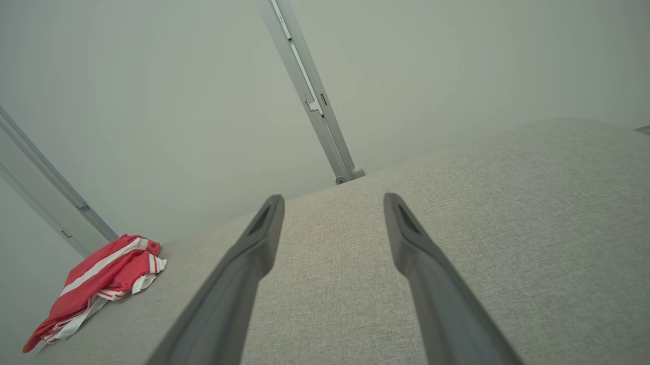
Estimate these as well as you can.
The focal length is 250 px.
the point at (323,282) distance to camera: 11.3 in
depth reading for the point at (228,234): 19.3 in
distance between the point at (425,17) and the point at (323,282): 22.2 in
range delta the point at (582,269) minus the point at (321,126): -17.8 in
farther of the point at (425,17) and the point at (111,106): the point at (111,106)
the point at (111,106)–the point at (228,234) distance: 22.1 in
